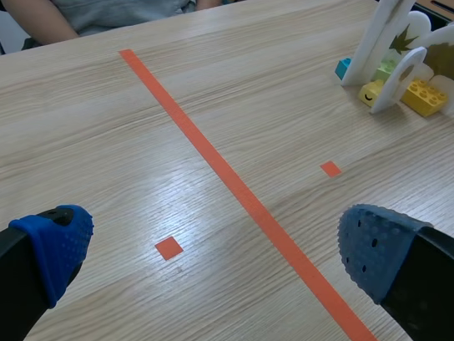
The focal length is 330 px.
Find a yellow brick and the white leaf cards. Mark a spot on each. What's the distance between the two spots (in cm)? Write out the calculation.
Yellow brick: pixel (425, 94), depth ≈ 43.5 cm
White leaf cards: pixel (387, 33), depth ≈ 41.8 cm
Difference across the image ≈ 9.5 cm
Depth difference = 43.5 - 41.8 = 1.7 cm
Straight-line distance = √(difference across the image² + depth difference²) = √(9.5² + 1.7²) = 9.7 cm
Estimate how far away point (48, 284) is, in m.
0.092
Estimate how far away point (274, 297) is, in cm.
28.9
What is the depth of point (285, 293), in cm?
29.1
